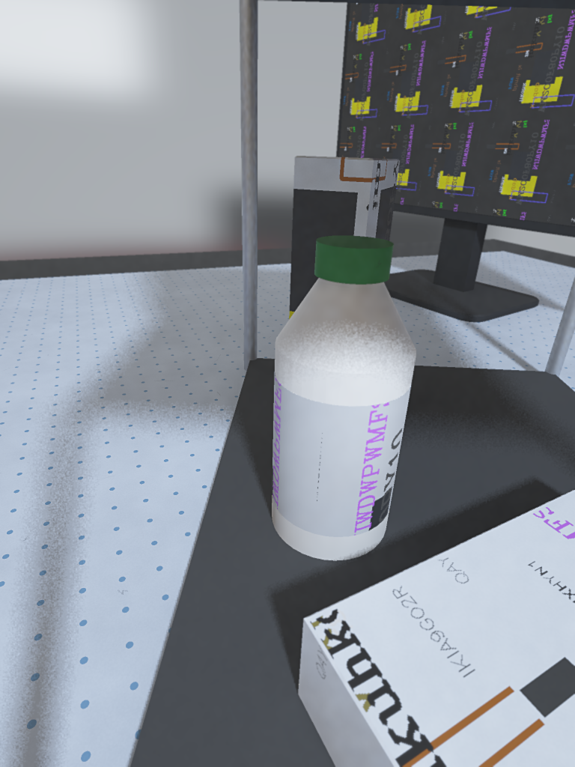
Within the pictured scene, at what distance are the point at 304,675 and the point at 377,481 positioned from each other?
79 millimetres

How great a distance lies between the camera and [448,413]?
0.34 m

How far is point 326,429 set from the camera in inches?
7.11

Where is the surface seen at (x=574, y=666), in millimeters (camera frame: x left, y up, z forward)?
(-82, -81, 129)

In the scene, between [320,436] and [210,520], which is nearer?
[320,436]

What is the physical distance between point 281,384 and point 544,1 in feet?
1.01

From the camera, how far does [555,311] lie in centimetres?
62.1

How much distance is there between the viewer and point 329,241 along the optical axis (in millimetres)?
174

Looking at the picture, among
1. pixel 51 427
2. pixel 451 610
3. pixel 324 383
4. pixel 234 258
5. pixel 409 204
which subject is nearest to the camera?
pixel 451 610

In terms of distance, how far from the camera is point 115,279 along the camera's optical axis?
0.70 meters

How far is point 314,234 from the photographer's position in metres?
0.23

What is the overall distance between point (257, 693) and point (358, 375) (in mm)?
118

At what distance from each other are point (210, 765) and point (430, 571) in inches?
3.63

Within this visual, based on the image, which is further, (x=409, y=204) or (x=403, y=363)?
(x=409, y=204)

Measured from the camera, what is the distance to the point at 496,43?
1.757ft

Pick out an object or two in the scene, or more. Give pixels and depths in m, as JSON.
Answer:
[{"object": "bottle", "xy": [340, 404], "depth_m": 0.174}]

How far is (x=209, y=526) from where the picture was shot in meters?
0.23

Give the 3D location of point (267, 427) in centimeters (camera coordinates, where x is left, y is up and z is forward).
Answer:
(1.4, -3.0, 31.4)
